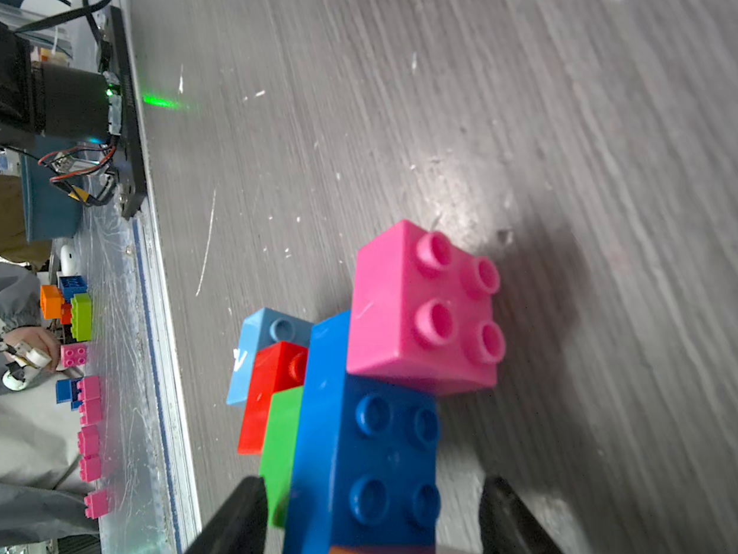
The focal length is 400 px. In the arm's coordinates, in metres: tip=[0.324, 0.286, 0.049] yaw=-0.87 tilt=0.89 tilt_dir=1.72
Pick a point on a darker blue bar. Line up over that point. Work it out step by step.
Darker blue bar: at (362, 463)
Where the gripper would land: (388, 494)
Offset right in the image ≈ 0.002 m
Offset up in the image ≈ 0.012 m
Image right, in the arm's axes = (cos(yaw), sin(yaw)) = (cos(-0.87), sin(-0.87)) = (0.645, -0.764)
Image up, in the arm's axes = (-sin(yaw), cos(yaw)) = (0.764, 0.645)
Move = offset right · image right + offset up · image up = 0.002 · (0.645, -0.764) + 0.012 · (0.764, 0.645) = (0.010, 0.006) m
Target = tip + move = (0.324, 0.286) + (0.010, 0.006) = (0.334, 0.292) m
Length of the move = √(0.010² + 0.006²) = 0.012 m
Lined up before moving (within 0.02 m)? 0.012 < 0.02, so yes
